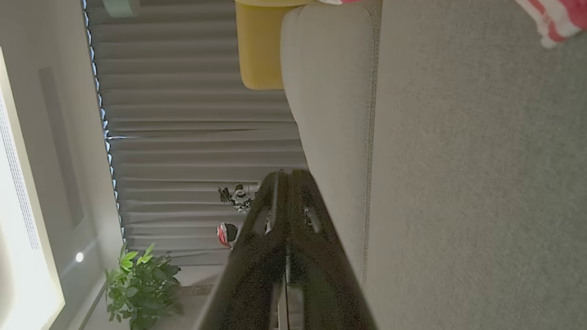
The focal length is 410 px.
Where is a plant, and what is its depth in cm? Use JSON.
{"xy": [143, 284], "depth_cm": 354.1}
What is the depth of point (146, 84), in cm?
384.5
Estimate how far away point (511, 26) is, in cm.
18.2
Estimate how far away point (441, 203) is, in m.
0.256
